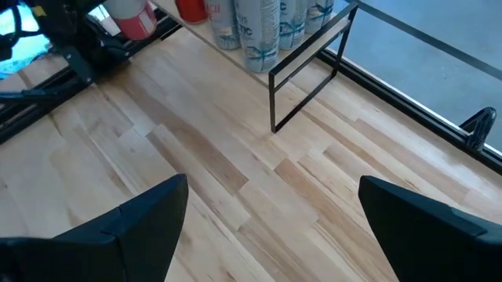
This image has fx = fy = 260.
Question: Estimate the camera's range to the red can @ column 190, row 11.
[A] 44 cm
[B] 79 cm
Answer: A

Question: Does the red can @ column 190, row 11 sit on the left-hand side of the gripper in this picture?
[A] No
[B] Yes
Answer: B

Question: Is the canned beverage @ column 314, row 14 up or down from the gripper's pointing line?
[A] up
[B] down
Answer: A

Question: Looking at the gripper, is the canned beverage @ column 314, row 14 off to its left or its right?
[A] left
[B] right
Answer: B

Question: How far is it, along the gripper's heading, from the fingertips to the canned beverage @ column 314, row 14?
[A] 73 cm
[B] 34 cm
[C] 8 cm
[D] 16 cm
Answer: B

